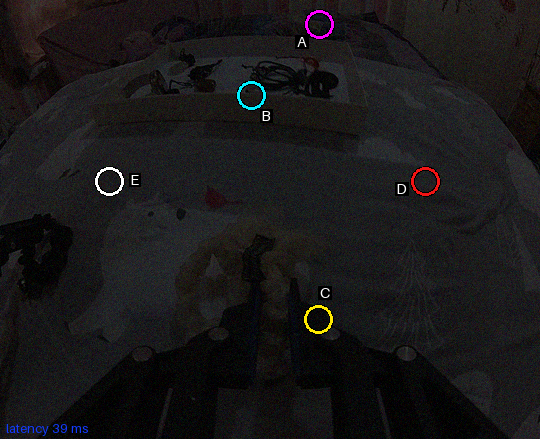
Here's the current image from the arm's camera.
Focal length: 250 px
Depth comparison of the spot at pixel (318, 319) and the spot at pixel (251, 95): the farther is the spot at pixel (251, 95).
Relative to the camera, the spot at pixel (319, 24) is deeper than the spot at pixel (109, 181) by ninety-one centimetres.
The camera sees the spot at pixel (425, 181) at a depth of nineteen centimetres.
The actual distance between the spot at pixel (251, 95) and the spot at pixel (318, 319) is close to nineteen centimetres.
